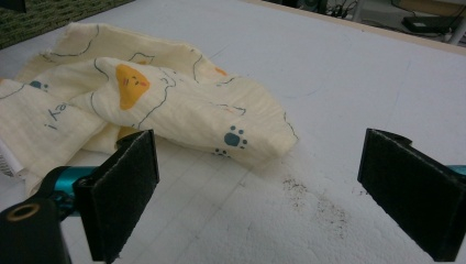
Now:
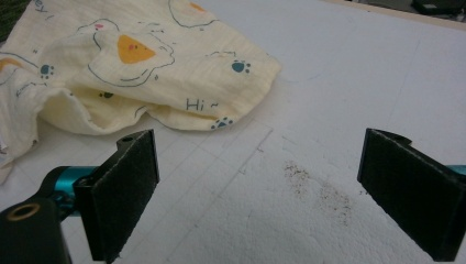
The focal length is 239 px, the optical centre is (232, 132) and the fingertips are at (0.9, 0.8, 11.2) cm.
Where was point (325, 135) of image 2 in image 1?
[322, 150]
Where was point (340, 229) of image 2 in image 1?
[336, 242]
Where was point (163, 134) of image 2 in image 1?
[163, 145]
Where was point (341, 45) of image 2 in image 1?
[337, 63]
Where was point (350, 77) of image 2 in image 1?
[345, 94]
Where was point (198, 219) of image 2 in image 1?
[199, 230]
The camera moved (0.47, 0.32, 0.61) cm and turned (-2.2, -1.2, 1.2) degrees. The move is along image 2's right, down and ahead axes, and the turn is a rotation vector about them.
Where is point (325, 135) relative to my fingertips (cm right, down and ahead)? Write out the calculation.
In image 1: (322, 150)
Lens distortion: small
Corrected for the turn = (322, 150) rotated by (2.2, 1.2, -1.2) degrees = (328, 139)
Parallax in y = 139 − 135 = 4 px, too small to triangulate
Depth ≈ 18.9 cm
Right of the camera = (x − centre x) × depth ÷ focal length = (325 − 232) × 18.9 ÷ 239 = 7.4 cm
Down from the camera = (y − centre y) × depth ÷ focal length = (135 − 132) × 18.9 ÷ 239 = 0.2 cm
Offset = (right, down, depth) − fingertips = (7.4, 0.2, 18.9) − (0.9, 0.8, 11.2) = (6.5, -0.6, 7.7) cm
Between the fingers? no
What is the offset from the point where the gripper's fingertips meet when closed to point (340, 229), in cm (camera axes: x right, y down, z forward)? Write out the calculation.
In image 1: (336, 242)
Lens distortion: small
Corrected for the turn = (336, 242) rotated by (2.2, 1.2, -1.2) degrees = (342, 230)
Parallax in x = 342 − 340 = 2 px, too small to triangulate
Depth ≈ 14.2 cm
Right of the camera = (x − centre x) × depth ÷ focal length = (340 − 232) × 14.2 ÷ 239 = 6.4 cm
Down from the camera = (y − centre y) × depth ÷ focal length = (229 − 132) × 14.2 ÷ 239 = 5.8 cm
Offset = (right, down, depth) − fingertips = (6.4, 5.8, 14.2) − (0.9, 0.8, 11.2) = (5.5, 5.0, 3.0) cm
Between the fingers? no
